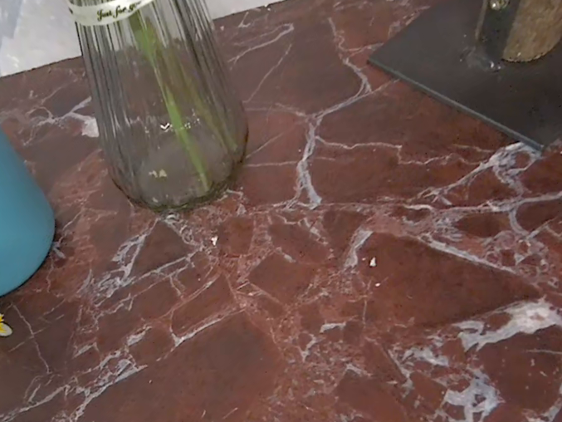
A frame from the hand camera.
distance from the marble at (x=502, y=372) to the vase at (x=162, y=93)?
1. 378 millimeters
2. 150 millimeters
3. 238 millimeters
3
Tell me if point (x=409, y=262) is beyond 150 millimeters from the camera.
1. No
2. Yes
2
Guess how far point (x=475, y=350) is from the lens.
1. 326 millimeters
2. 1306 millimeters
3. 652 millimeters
1
